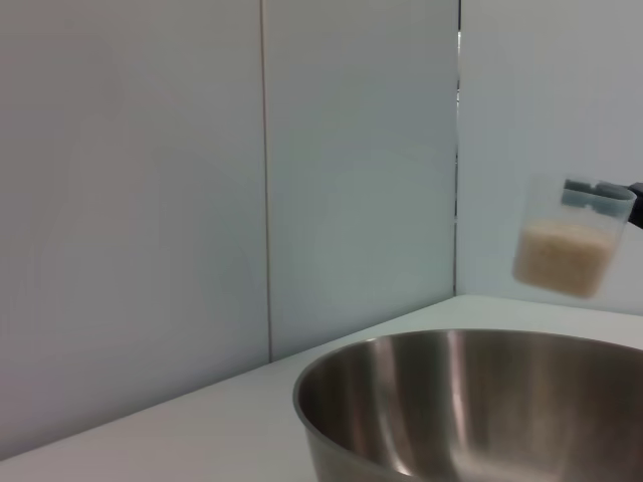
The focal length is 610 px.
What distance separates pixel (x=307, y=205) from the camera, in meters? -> 0.687 meters
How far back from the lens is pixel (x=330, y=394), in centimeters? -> 30.4 centimeters
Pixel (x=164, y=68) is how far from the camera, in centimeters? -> 52.8 centimeters
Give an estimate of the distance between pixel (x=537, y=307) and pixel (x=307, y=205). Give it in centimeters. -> 39.7 centimeters
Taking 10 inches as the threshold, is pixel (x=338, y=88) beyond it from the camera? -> yes
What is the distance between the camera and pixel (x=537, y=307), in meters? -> 0.874 meters
